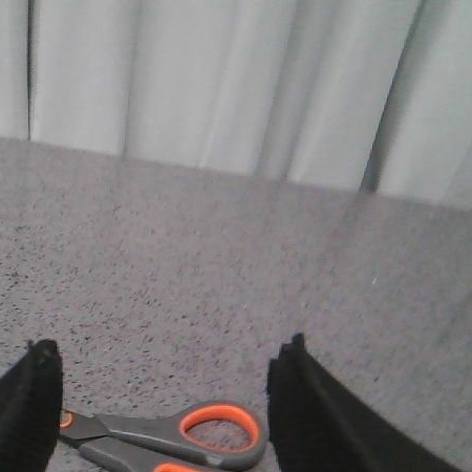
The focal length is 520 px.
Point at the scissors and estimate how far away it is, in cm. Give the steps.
Position in the image: (148, 451)
Endpoints: (79, 452), (263, 452)
Span in pixels = 263 − 79 = 184 px
Real span ≈ 10.0 cm
Distance = focal length × real span / span in pixels = 520 × 10.0 / 184 = 28.3 cm
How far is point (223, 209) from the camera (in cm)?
53.4
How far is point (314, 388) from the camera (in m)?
0.09
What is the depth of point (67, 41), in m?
0.54
